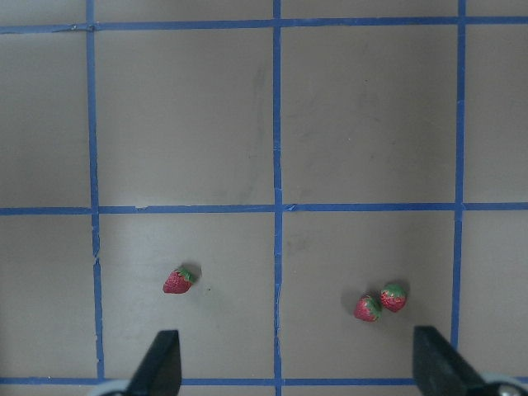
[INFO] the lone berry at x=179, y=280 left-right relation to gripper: left
